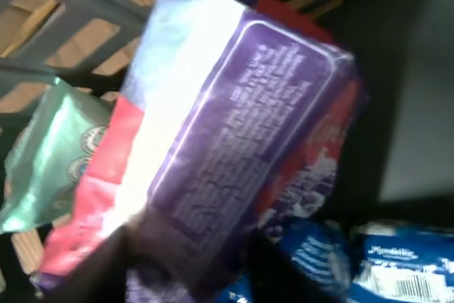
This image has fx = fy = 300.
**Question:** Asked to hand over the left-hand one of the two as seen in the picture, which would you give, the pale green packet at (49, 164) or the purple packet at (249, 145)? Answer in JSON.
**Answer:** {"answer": "the pale green packet"}

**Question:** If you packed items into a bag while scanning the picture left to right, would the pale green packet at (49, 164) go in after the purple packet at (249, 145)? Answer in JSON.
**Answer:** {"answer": "no"}

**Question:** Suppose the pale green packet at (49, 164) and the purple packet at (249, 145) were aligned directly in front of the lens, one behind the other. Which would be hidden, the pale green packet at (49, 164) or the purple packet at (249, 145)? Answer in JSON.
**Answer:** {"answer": "the pale green packet"}

